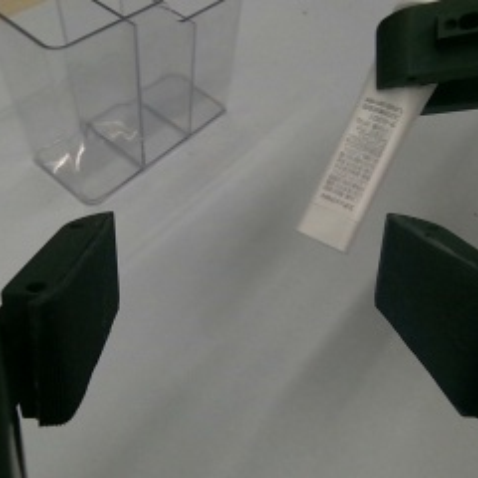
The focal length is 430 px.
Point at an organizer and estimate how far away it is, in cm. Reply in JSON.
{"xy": [116, 64], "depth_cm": 20.4}
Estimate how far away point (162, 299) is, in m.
0.225
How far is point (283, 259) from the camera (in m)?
0.245
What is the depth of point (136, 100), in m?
0.230
